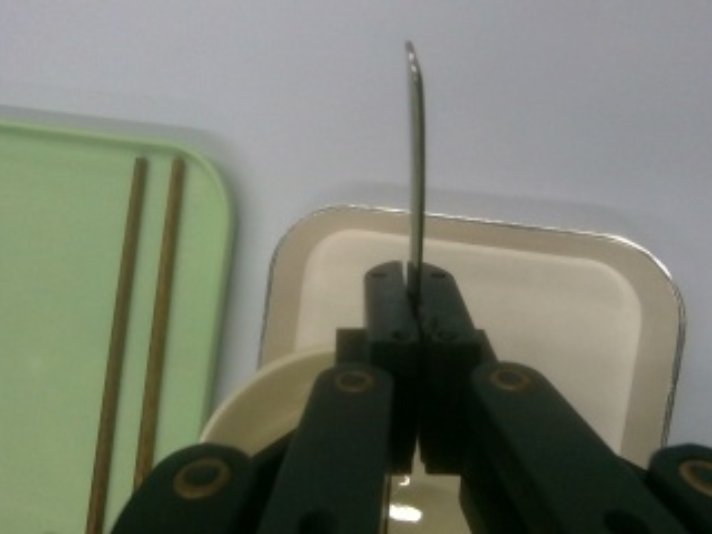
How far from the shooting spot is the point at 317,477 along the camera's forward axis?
0.172ft

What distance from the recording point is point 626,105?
0.18m

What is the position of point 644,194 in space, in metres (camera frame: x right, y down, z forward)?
(0.105, -0.026, 0.175)

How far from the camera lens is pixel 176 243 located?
226 millimetres

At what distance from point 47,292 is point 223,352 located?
106mm

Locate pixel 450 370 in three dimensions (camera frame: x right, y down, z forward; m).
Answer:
(0.015, 0.017, 0.078)

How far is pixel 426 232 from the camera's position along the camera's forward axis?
0.631ft

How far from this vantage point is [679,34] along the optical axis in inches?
6.77

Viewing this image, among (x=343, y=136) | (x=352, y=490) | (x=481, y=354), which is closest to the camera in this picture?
(x=352, y=490)

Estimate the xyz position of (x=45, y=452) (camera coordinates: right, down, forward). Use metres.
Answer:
(-0.161, 0.097, 0.251)

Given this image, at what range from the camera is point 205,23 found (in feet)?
0.73

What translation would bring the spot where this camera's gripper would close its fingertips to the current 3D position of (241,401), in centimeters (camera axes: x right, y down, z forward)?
(-4.5, 3.5, 3.7)

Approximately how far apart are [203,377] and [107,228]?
0.290 ft

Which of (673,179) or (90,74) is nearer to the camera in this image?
(673,179)

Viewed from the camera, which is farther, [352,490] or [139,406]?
[139,406]

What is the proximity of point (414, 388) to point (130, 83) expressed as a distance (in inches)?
8.80

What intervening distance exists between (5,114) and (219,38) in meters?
0.13

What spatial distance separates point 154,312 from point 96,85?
0.12 metres

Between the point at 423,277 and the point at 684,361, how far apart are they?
0.13m

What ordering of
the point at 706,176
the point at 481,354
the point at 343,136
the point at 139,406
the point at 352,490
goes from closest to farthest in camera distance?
the point at 352,490, the point at 481,354, the point at 706,176, the point at 343,136, the point at 139,406

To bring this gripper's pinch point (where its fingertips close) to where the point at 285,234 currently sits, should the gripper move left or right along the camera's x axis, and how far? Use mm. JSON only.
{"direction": "left", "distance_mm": 39}

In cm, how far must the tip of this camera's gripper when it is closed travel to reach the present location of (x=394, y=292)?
1.3

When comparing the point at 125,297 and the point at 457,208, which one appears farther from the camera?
the point at 125,297

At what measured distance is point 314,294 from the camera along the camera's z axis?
0.20 m

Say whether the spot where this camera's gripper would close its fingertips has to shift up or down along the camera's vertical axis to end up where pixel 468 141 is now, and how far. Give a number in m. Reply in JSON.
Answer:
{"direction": "up", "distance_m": 0.057}

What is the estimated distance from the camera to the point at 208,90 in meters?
0.22

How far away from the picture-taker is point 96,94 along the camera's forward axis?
0.788 ft
